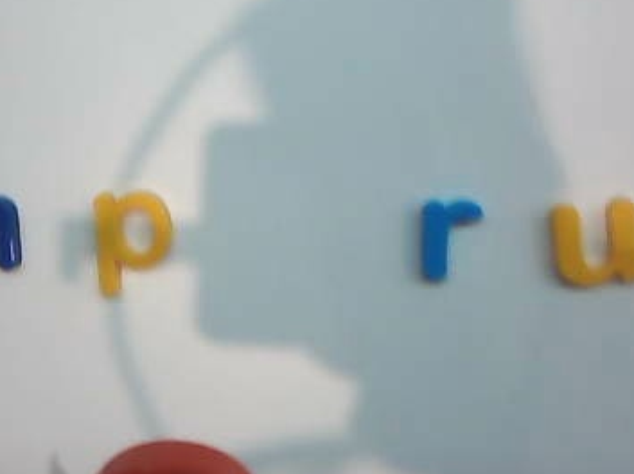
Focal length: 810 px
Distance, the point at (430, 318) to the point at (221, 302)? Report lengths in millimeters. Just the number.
62

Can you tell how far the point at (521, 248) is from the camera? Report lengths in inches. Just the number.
9.5

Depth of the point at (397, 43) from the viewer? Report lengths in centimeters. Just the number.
23.3

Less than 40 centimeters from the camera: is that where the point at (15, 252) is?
Yep

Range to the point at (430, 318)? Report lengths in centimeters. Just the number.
24.5

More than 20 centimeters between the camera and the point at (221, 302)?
Yep

